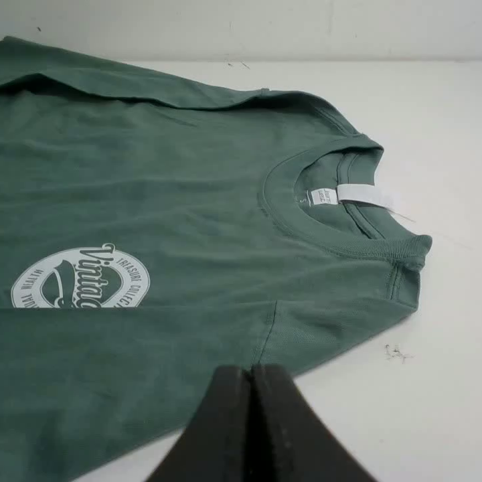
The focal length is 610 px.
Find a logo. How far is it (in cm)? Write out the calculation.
Position in the image: (86, 276)
Endpoints: (21, 275), (148, 275)
Span in the image = 148 − 21 = 127 px
Real span ≈ 7.9 cm
Depth = focal length × real span / span in the image = 610 × 7.9 / 127 = 37.9 cm
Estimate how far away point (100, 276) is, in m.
0.382
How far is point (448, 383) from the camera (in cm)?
31.4
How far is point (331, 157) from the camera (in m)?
0.528
